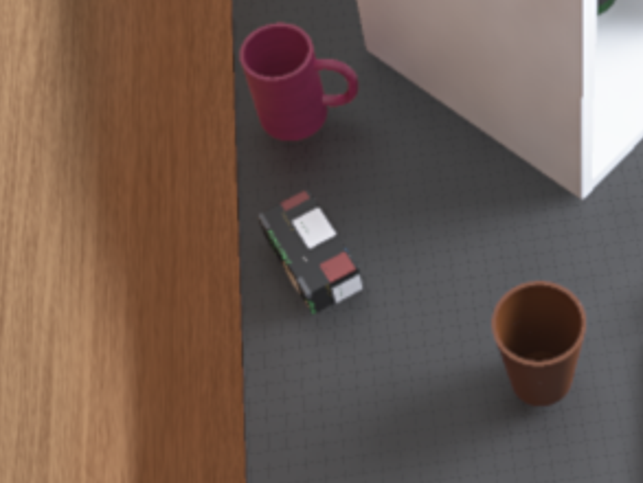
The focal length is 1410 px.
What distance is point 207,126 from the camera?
1.904 metres

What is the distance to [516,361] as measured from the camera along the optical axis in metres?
1.080

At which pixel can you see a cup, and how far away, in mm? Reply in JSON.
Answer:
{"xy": [538, 337], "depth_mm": 1169}

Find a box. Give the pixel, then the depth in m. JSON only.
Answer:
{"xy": [310, 251], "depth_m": 1.233}

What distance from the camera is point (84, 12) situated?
1.322 meters

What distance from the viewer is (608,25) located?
4.407 feet

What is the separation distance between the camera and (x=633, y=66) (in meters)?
1.313

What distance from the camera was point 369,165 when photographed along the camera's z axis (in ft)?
4.318

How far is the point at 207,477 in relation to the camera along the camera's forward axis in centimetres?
161.0
